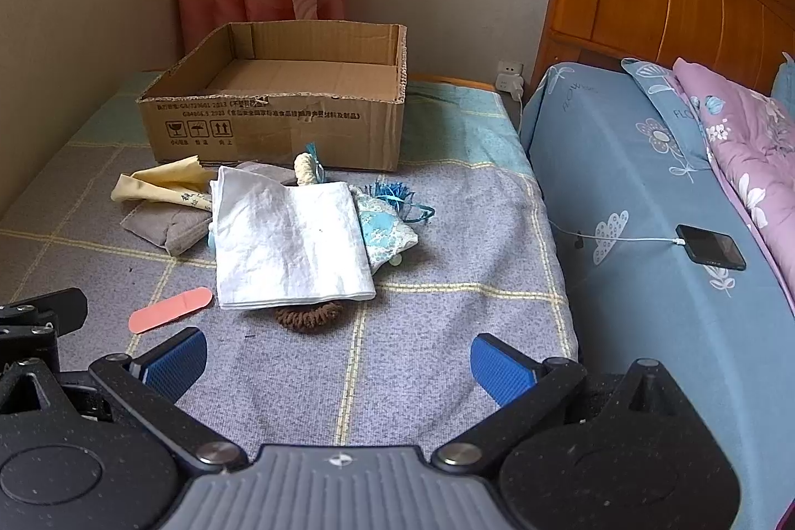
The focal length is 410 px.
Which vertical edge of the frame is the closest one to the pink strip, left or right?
left
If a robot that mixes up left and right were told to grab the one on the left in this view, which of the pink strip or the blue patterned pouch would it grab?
the blue patterned pouch
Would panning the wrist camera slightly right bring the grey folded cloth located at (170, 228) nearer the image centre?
no
